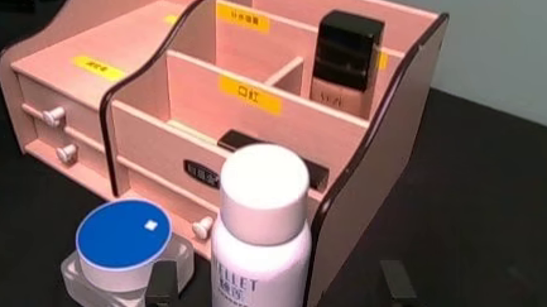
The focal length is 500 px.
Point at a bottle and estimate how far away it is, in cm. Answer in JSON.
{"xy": [262, 234], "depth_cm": 19.4}
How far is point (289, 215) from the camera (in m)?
0.192
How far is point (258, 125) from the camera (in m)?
0.339
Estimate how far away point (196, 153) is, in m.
0.301
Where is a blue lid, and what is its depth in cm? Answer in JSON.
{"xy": [126, 233], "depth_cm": 28.2}
